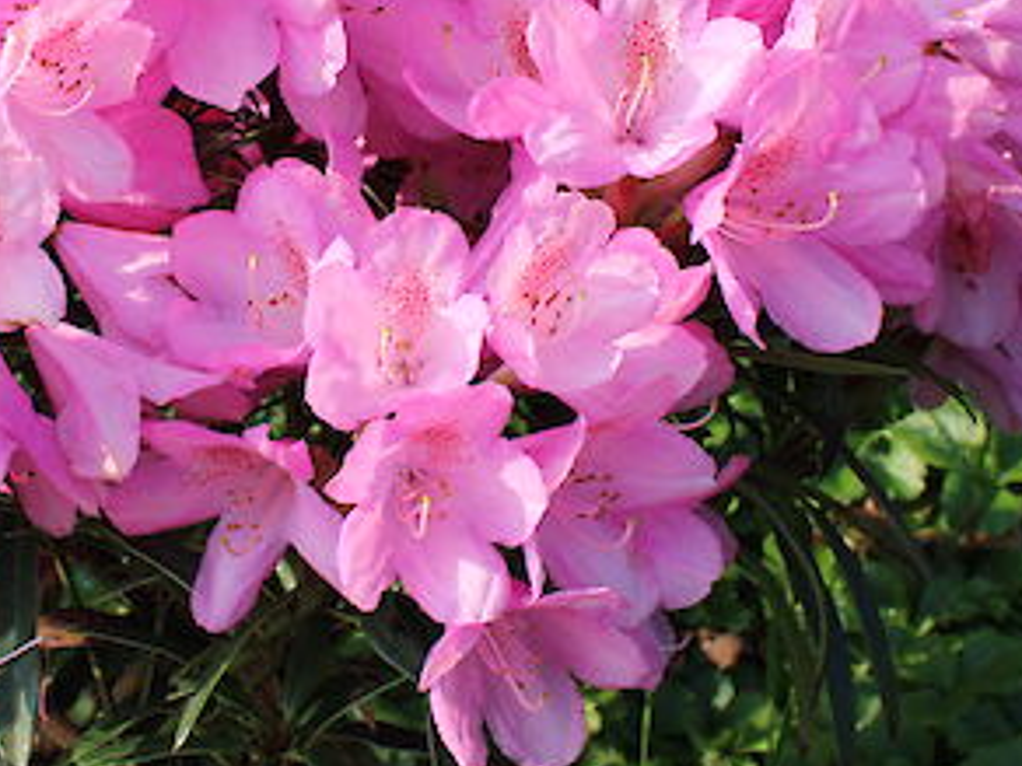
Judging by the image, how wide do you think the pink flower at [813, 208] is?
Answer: 59 mm
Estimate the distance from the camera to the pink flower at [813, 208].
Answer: 645 mm
